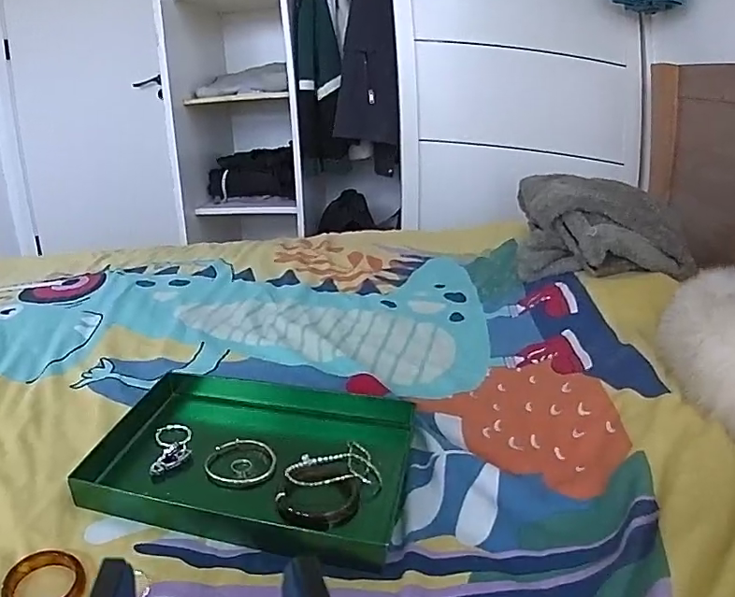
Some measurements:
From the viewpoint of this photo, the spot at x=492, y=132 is 1.61 m away.
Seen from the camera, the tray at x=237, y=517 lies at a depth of 0.43 m.
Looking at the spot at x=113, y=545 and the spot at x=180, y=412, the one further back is the spot at x=180, y=412.
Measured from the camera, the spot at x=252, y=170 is 1.87 m away.
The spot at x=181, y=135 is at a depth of 1.73 m.
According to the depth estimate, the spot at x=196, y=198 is 1.86 m from the camera.
